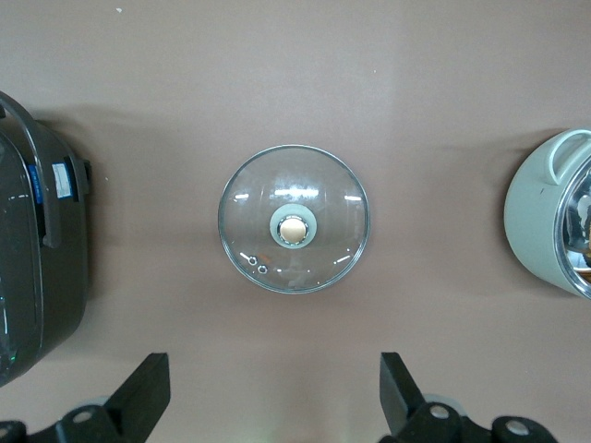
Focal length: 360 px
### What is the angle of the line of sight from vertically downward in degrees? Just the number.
10

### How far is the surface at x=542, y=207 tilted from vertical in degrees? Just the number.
1

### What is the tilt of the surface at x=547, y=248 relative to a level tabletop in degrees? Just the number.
90

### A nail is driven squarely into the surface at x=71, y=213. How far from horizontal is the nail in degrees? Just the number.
4

